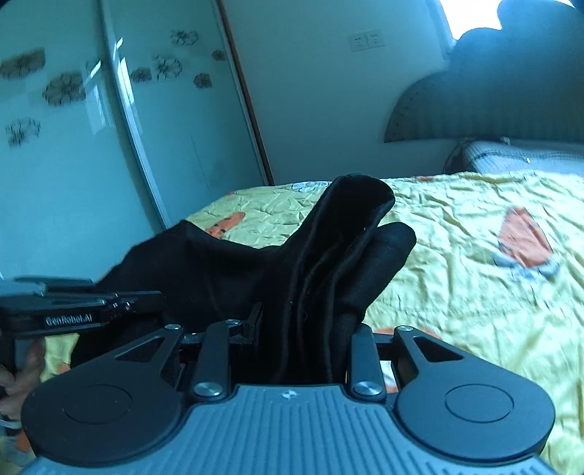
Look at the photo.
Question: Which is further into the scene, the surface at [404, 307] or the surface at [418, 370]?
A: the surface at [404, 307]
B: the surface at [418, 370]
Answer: A: the surface at [404, 307]

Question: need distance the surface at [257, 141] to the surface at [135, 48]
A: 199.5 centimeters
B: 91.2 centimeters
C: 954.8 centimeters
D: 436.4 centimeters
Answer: B: 91.2 centimeters

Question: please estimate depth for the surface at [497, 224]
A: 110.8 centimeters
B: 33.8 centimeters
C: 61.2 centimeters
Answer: B: 33.8 centimeters

